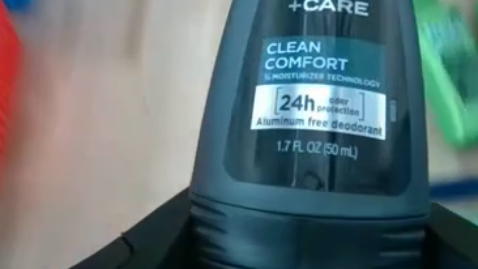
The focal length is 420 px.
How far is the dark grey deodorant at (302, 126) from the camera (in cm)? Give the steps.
Real size ≈ 4.3 cm
Opposite edges: (203, 126), (425, 126)
Size in pixels = 425 − 203 = 222 px
Depth = focal length × real size / size in pixels = 420 × 4.3 / 222 = 8.1 cm
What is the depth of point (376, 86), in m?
0.08
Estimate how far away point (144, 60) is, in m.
0.25
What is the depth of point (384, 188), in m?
0.07
